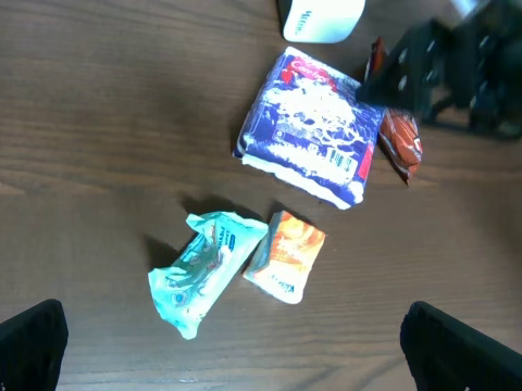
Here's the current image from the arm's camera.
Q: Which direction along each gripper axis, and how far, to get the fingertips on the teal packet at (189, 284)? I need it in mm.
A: Left 35 mm, down 124 mm, forward 162 mm.
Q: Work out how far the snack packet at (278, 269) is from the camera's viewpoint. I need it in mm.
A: Roughly 318 mm.
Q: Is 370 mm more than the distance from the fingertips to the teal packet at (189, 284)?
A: Yes.
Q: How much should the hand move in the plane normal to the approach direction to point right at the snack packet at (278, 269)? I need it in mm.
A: Right 42 mm, down 127 mm.
